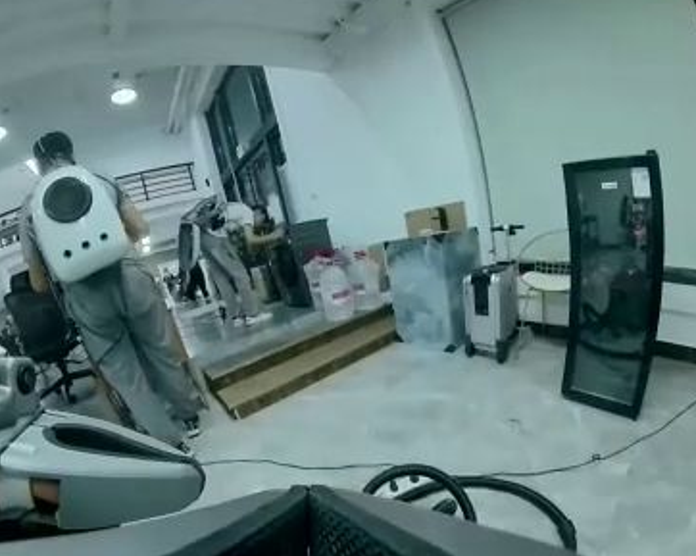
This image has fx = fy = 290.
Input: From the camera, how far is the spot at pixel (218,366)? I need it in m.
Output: 1.974 meters
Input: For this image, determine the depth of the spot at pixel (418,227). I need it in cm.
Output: 260.1 centimeters
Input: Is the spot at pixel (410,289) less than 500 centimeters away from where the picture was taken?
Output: Yes
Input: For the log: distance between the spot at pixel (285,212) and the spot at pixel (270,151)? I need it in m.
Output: 1.065 meters
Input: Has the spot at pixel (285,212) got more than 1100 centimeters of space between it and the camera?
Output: No
